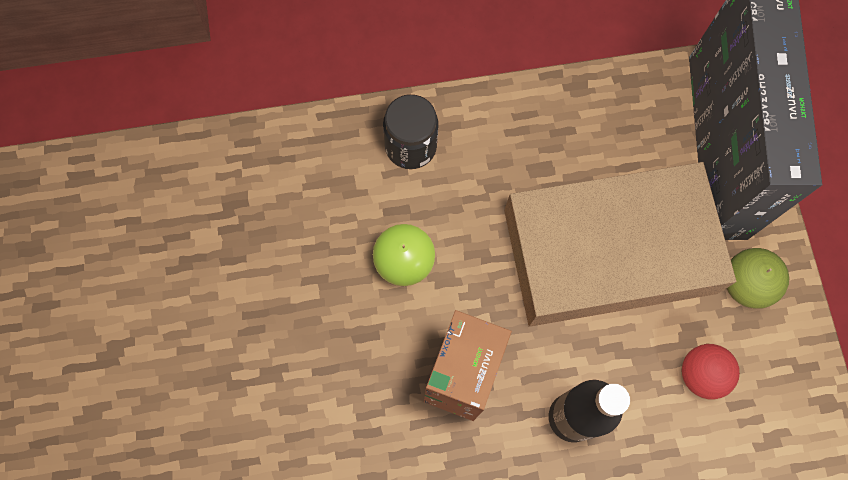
The jar located at (410, 131) sits 108.2cm from the camera.
From the viewpoint of this photo, the box located at (754, 113) is 98.4cm away.
From the camera's viewpoint, the closer of the surface at (662, 400) and the surface at (50, 72) is the surface at (662, 400).
Of the surface at (656, 261) and the surface at (133, 120), the one sitting further away is the surface at (133, 120).
The ball located at (710, 371) appears at a camera distance of 103.9cm.
